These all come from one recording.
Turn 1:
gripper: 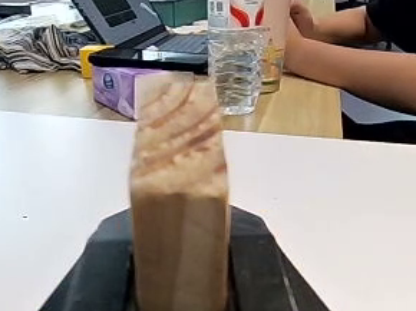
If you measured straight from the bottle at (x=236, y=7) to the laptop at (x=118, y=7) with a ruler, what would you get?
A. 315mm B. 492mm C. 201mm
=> B
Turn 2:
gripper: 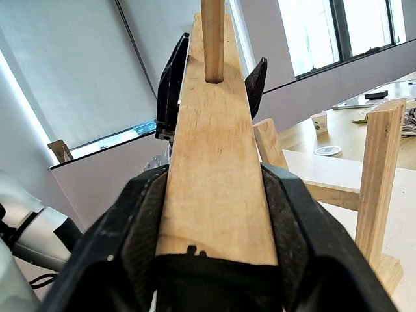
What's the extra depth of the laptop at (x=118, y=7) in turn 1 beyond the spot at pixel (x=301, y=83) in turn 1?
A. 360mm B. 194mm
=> B
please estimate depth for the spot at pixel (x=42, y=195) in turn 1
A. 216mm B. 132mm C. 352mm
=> C
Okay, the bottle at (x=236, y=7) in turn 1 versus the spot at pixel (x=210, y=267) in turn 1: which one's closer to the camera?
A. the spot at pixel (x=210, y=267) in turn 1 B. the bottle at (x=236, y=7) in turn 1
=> A
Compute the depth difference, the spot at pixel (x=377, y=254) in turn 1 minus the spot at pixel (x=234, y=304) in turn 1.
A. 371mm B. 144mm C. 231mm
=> C
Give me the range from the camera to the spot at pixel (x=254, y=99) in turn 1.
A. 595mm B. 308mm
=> A
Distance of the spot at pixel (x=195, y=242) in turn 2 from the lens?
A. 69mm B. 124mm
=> A
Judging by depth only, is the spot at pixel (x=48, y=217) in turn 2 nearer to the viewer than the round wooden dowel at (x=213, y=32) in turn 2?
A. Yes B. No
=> B
